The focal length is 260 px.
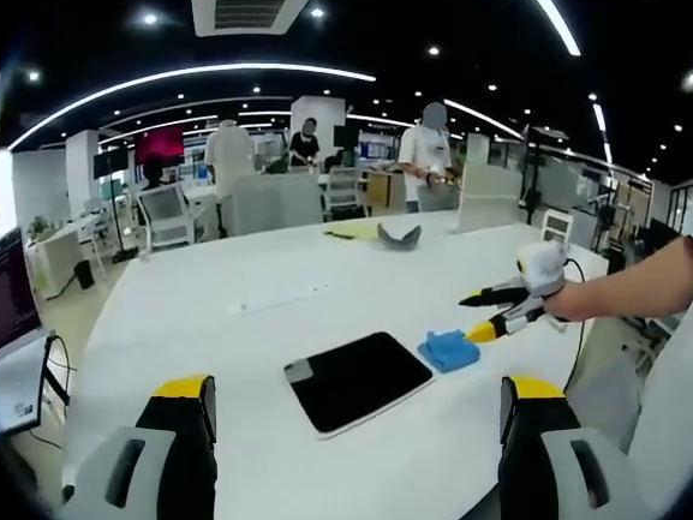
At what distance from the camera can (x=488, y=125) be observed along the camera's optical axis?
192.56 inches

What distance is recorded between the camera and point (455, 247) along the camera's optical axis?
1.019m

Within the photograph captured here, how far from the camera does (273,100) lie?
5255mm

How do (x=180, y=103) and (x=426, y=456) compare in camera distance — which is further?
(x=180, y=103)

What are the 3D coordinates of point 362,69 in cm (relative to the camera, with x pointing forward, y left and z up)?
(382.6, -26.5, 361.3)

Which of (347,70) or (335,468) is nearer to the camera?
(335,468)

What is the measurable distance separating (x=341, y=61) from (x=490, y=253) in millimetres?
4485

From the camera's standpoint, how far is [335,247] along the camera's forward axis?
38.43 inches

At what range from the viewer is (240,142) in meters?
1.964

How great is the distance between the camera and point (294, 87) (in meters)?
4.721

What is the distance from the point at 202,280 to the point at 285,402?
1.735 ft

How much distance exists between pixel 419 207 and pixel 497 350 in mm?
1344

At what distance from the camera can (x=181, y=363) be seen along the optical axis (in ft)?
1.318

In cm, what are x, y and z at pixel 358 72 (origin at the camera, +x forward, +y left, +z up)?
(376.1, -19.3, 344.6)

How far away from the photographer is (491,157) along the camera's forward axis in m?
5.065

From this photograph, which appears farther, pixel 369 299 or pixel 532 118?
pixel 532 118

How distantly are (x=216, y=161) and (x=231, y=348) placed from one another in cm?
202.1

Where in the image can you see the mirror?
(357, 381)
